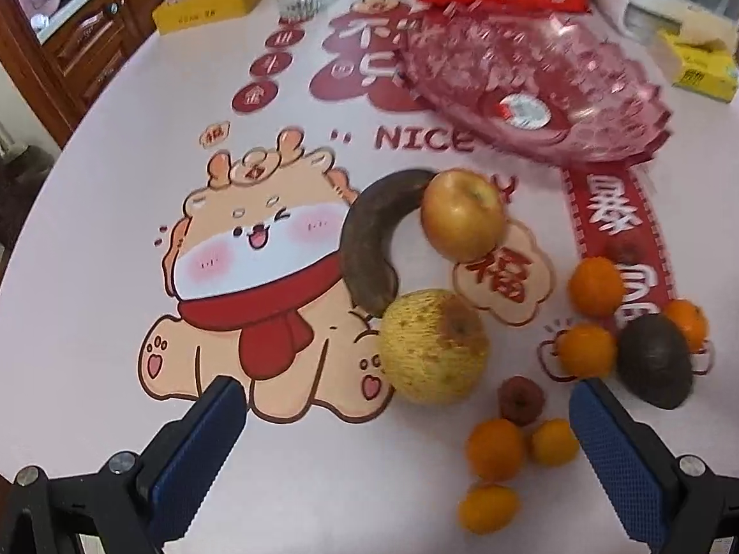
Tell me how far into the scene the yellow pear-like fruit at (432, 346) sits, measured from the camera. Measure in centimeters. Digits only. 20.8
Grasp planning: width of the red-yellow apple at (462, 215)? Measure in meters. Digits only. 0.065
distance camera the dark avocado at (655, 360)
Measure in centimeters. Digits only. 21.2
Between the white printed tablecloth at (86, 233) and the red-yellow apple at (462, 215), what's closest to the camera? red-yellow apple
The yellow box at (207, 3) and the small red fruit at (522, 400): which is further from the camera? yellow box
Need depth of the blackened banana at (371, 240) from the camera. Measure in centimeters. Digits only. 27.5
